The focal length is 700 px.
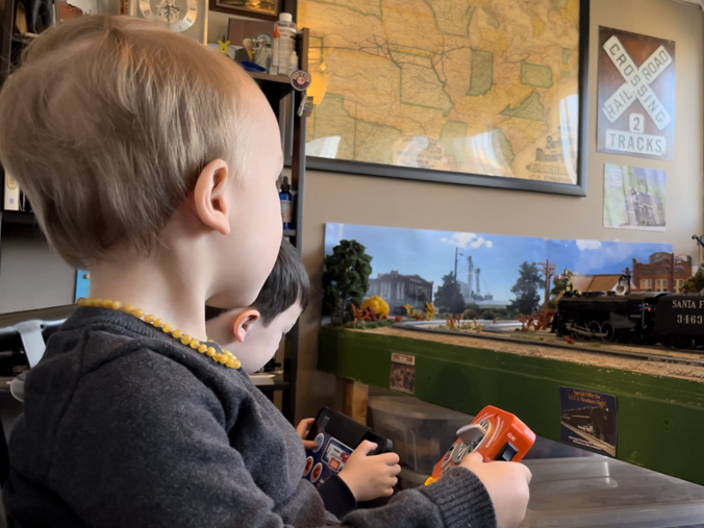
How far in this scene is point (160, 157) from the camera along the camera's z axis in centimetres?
56

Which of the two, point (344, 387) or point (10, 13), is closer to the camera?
point (10, 13)

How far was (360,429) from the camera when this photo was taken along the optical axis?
1.16 metres

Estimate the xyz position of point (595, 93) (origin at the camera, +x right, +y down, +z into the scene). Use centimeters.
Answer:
(104, -73, 292)

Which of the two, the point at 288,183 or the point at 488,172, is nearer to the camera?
the point at 288,183

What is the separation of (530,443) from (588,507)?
54cm

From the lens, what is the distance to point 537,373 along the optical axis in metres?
1.12

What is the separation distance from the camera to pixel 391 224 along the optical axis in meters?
2.55

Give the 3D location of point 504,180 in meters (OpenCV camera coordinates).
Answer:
(0.60, -0.33, 2.70)

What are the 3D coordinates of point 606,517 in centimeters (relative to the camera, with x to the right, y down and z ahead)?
(45, 45, 121)

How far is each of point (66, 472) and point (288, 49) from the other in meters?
1.78

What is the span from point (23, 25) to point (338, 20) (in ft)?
3.46

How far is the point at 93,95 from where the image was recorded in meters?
0.55

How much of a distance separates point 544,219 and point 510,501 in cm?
228

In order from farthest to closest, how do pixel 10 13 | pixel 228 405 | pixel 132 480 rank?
pixel 10 13 > pixel 228 405 > pixel 132 480

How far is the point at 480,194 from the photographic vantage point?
269 centimetres

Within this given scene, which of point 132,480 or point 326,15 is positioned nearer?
point 132,480

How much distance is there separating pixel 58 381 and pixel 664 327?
1.01 meters

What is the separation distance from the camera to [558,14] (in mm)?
2850

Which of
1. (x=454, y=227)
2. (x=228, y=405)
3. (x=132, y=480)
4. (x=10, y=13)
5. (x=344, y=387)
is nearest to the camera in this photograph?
(x=132, y=480)

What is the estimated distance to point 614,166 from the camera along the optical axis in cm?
294

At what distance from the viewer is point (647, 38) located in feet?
9.95

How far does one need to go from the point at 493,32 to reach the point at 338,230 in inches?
41.0
